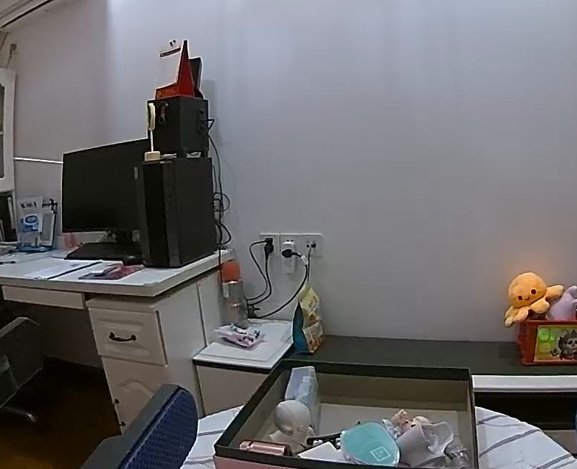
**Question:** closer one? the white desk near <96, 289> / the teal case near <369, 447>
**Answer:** Going with the teal case.

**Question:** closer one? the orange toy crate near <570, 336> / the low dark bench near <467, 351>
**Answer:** Going with the orange toy crate.

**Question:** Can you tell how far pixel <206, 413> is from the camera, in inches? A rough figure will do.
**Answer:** Approximately 58 inches.

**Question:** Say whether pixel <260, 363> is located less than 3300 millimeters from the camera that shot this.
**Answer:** yes

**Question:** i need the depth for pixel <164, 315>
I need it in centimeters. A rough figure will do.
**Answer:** 132 centimeters or so.

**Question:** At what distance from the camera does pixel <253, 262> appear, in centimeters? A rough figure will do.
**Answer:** It's roughly 172 centimeters from the lens.

